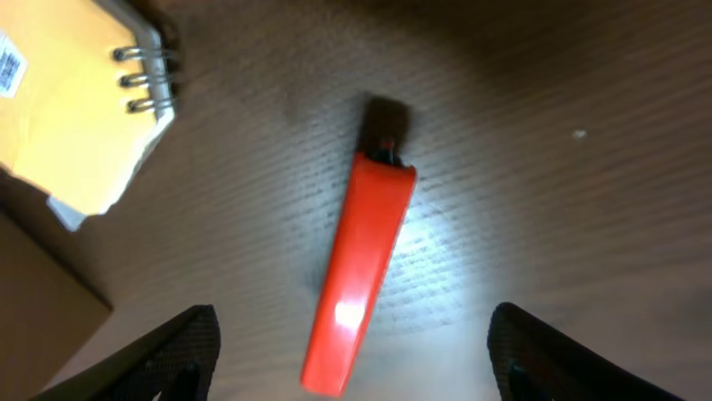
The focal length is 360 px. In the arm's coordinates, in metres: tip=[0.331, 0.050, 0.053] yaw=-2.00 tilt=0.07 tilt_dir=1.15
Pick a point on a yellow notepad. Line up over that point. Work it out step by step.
Yellow notepad: pixel (75, 140)
Spot straight below the gripper: (360, 257)
Error right in the image ~ -0.108 m
Error up in the image ~ 0.035 m
Image right, in the arm's axes = (cos(yaw), sin(yaw)) = (cos(-2.00), sin(-2.00)) = (-0.416, -0.909)
Image up, in the arm's axes = (-sin(yaw), cos(yaw)) = (0.909, -0.416)
Move = error right * image right + error up * image up = -0.108 * (-0.416, -0.909) + 0.035 * (0.909, -0.416) = (0.077, 0.084) m
New position = tip + move = (0.331, 0.050) + (0.077, 0.084) = (0.408, 0.134) m
Length of the move = sqrt(0.077**2 + 0.084**2) = 0.114 m
Lined up before moving (within 0.02 m)? 0.114 >= 0.02, so no
